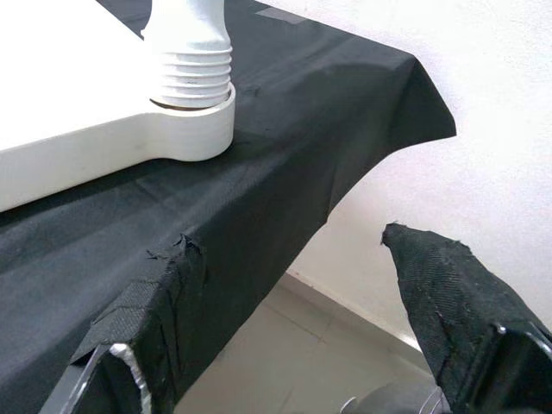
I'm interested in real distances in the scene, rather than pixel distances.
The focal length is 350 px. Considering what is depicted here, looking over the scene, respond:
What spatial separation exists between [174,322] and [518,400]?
70 millimetres

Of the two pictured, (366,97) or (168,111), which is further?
(366,97)

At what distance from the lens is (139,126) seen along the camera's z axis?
0.686 ft

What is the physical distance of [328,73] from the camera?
361 mm

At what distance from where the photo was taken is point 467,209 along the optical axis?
59.7 cm

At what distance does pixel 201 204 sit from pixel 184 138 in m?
0.045

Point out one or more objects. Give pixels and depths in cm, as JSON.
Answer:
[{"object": "black cloth", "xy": [284, 120], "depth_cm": 28.8}]

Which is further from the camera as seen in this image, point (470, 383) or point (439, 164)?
point (439, 164)

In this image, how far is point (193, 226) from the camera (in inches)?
7.96

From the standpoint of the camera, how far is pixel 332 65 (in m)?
0.378

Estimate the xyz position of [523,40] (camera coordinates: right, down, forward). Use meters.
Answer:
(0.309, -0.212, 0.438)

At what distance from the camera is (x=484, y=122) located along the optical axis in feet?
1.665

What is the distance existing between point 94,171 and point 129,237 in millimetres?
52

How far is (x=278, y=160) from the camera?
0.255m

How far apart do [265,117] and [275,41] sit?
0.535ft

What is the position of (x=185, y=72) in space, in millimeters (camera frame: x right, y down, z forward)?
(-53, -76, 194)

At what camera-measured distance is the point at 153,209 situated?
0.207m

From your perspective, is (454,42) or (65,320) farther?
(454,42)
